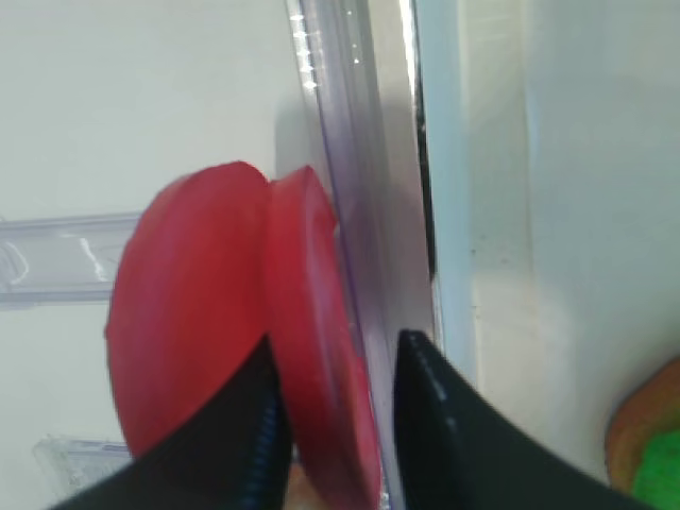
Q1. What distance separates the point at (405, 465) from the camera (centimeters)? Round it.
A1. Looks like 10 cm.

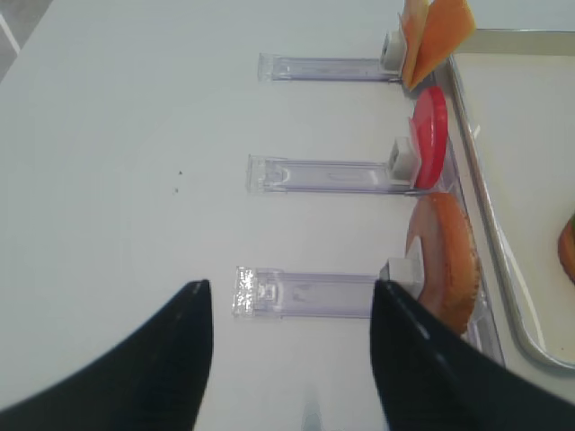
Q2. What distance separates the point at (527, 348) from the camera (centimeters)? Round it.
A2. Looks like 30 cm.

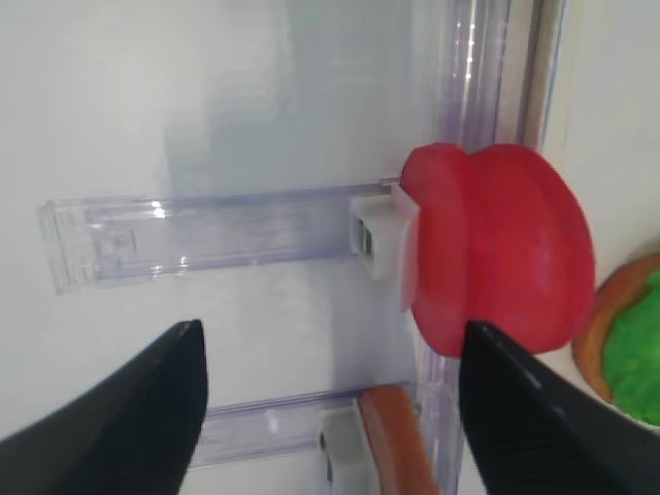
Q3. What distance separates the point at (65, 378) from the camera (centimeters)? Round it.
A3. Looks like 24 cm.

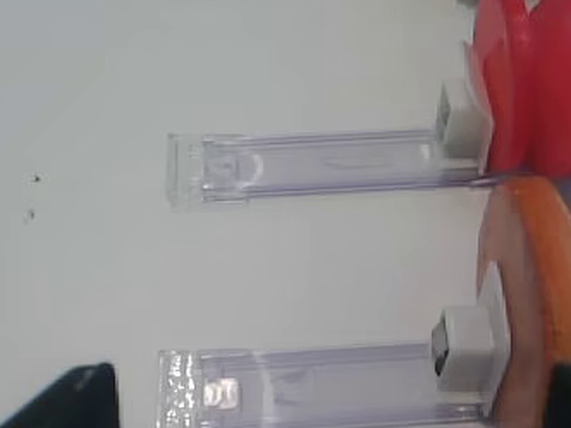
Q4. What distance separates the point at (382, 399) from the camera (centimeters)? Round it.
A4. Looks like 32 cm.

